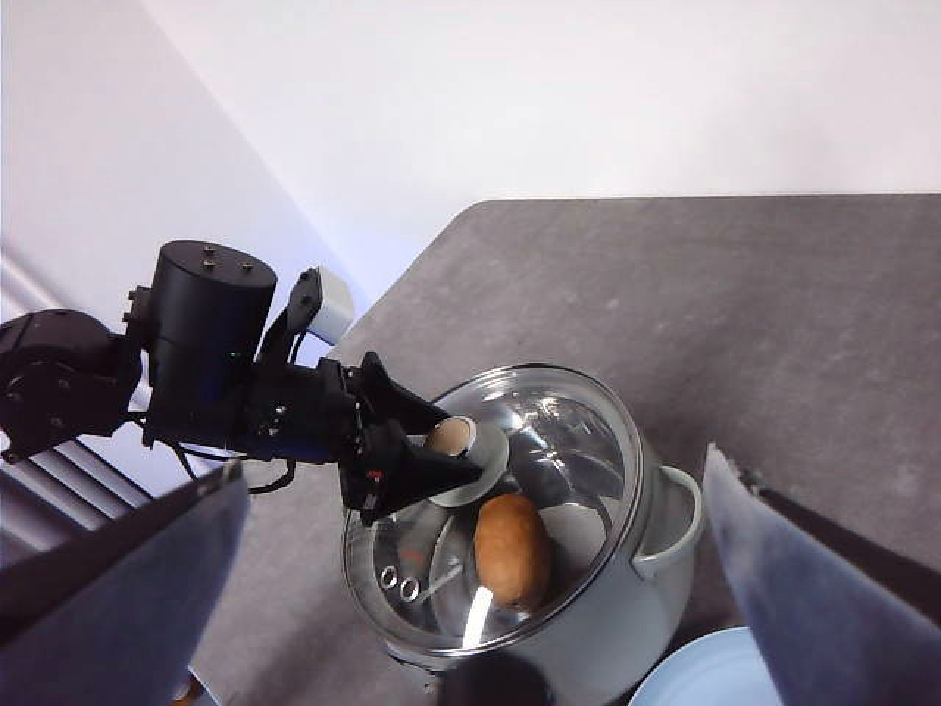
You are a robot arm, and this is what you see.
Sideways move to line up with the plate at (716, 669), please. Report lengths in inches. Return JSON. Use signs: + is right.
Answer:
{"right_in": 6.2}
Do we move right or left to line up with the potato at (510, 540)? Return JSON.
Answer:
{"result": "right"}
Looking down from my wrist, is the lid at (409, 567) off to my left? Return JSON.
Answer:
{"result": true}
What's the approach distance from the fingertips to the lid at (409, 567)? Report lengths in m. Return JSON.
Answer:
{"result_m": 0.321}
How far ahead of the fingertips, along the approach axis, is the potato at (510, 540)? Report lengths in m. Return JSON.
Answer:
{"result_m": 0.281}
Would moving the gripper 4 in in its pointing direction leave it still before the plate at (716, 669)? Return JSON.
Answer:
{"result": true}
